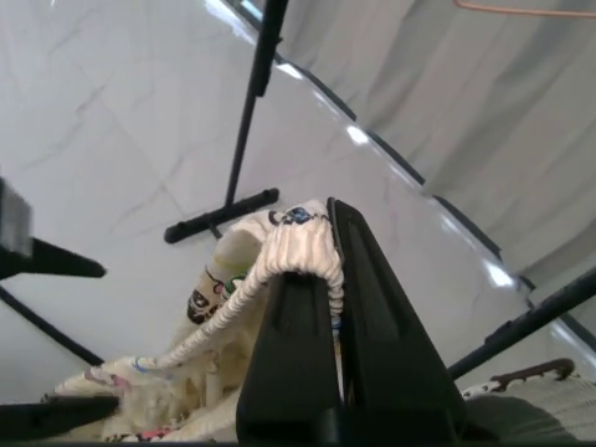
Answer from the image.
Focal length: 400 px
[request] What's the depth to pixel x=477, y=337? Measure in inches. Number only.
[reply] 48.9
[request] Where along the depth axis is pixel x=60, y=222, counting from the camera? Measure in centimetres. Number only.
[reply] 107.6
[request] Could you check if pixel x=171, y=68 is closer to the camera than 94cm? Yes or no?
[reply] No
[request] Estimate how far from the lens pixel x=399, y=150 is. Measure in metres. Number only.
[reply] 1.653
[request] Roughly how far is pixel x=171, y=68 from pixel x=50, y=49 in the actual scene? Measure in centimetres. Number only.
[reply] 44.5
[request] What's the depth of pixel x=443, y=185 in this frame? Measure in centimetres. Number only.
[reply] 153.1
